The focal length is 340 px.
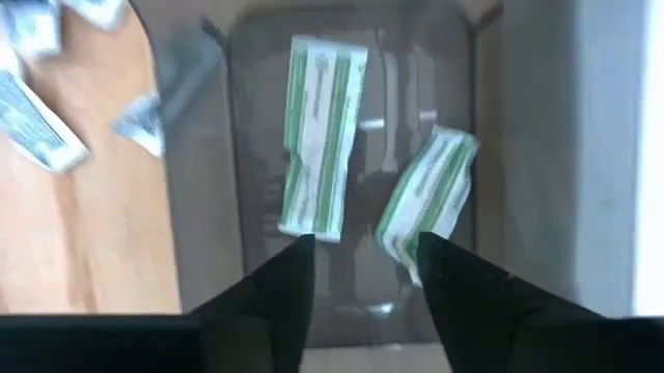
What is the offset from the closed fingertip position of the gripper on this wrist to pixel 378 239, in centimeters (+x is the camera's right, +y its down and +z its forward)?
(1.3, 0.8, 6.2)

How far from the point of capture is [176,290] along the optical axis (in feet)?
0.583

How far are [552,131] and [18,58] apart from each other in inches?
10.31

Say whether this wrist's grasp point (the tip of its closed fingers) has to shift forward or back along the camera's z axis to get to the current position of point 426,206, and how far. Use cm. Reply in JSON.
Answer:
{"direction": "forward", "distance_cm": 5.6}

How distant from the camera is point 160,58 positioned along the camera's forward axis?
162 mm

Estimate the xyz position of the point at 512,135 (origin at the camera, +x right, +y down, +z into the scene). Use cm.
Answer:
(8.8, -2.6, 16.3)

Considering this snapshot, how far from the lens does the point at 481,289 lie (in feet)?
0.223

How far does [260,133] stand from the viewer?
166 mm

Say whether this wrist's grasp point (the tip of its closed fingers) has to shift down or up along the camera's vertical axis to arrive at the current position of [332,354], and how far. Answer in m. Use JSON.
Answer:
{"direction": "down", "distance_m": 0.071}

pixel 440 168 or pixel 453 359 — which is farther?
pixel 440 168

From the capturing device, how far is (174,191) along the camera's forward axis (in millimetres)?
169

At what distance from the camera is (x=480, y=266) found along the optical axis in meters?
0.077

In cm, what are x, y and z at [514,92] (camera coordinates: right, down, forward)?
(8.8, -4.6, 16.2)

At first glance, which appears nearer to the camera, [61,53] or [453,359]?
[453,359]

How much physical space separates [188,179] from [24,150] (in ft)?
0.276

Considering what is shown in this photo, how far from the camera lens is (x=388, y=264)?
0.174 meters

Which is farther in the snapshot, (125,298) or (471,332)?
(125,298)

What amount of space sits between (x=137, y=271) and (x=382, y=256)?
0.430 ft

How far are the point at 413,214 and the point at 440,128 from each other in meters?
0.044

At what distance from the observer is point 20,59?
16.1 cm

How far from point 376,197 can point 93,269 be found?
156 mm

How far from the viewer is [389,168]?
6.54 inches

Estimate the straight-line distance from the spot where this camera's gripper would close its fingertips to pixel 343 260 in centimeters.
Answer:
6.8

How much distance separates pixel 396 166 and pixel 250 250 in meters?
0.086

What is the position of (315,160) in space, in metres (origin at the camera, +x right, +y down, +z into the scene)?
(-0.008, -0.013, 0.158)
